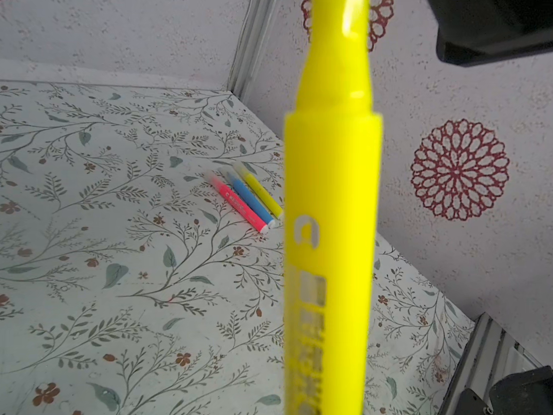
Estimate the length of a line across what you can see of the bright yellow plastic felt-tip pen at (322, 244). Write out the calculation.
Real size ≈ 1.5 cm
Edge pixels: (284, 243), (373, 246)
Apparent size = √((373 − 284)² + (246 − 243)²) = 89 px
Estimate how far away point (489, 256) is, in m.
0.617
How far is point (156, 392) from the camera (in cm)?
30.1
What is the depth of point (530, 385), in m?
0.331
